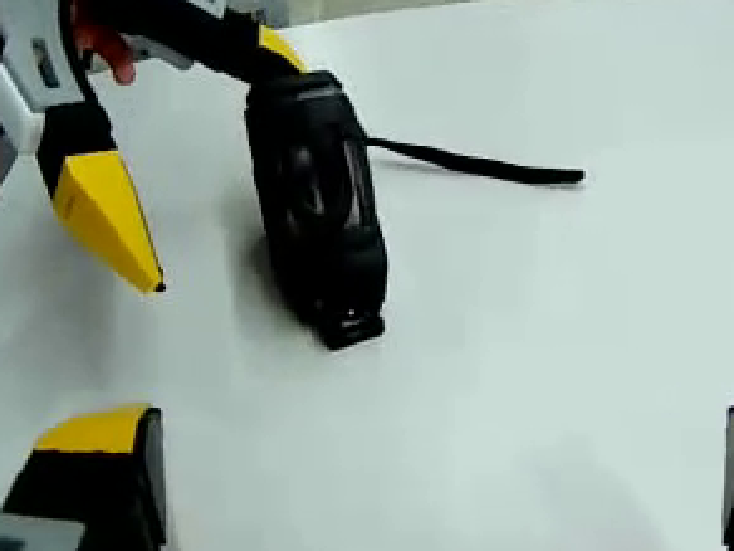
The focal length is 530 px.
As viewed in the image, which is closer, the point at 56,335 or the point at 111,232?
the point at 111,232

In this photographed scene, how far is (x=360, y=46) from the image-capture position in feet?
1.540

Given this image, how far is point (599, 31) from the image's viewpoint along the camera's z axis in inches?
18.72

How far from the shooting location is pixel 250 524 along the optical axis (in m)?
0.159

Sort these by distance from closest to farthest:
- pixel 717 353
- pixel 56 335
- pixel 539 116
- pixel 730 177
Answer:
1. pixel 717 353
2. pixel 56 335
3. pixel 730 177
4. pixel 539 116

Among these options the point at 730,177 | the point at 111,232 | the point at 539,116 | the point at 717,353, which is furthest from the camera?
the point at 539,116

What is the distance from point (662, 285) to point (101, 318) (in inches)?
10.18

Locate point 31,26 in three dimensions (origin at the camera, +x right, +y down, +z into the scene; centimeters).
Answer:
(-12.9, -8.1, 15.2)

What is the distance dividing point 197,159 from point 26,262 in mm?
133

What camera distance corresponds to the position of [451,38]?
46.9cm

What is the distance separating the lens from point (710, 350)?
18.2 centimetres

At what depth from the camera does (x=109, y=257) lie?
0.150 metres

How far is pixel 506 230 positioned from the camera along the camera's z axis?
0.255 m

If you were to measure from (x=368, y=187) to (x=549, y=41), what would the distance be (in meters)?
0.363

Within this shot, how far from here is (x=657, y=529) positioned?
0.452 feet

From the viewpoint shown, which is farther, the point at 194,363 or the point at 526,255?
the point at 526,255

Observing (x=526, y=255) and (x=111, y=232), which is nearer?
(x=111, y=232)

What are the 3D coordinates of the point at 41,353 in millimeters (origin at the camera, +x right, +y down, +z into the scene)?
(-153, 44, 216)

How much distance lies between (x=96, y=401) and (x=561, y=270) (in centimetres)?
21.0

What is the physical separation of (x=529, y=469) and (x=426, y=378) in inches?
2.06

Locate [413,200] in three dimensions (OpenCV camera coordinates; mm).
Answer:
(25, -40, 280)

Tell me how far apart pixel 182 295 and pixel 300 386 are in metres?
0.080

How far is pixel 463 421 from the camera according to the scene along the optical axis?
0.596 ft
